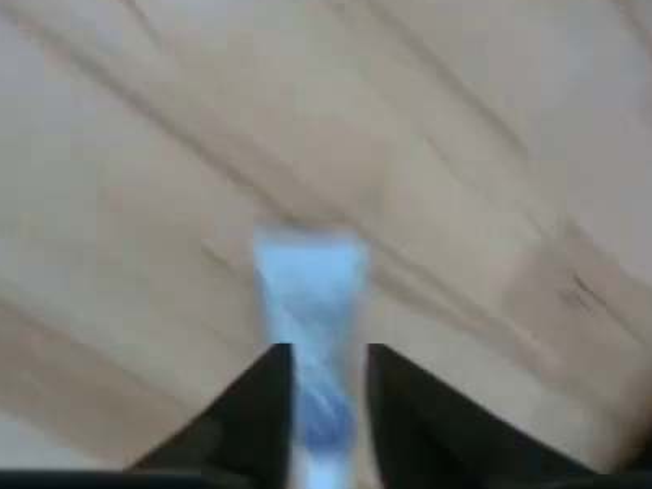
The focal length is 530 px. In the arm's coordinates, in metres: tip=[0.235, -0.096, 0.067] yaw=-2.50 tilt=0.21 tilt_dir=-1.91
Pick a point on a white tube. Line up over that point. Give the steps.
White tube: pixel (312, 327)
Going straight down, the gripper lands at: (271, 272)
Error right in the picture ≈ 0.015 m
Error up in the picture ≈ -0.021 m
Picture right, in the arm's axes = (cos(yaw), sin(yaw)) = (cos(-2.50), sin(-2.50)) = (-0.801, -0.598)
Picture up, in the arm's axes = (-sin(yaw), cos(yaw)) = (0.598, -0.801)
Move = error right · picture right + error up · picture up = 0.015 · (-0.801, -0.598) + (-0.021) · (0.598, -0.801) = (-0.025, 0.008) m
New position = tip + move = (0.235, -0.096) + (-0.025, 0.008) = (0.210, -0.088) m
Length of the move = √((-0.025)² + 0.008²) = 0.026 m
Lined up before moving (within 0.02 m)? 0.026 ≥ 0.02, so no
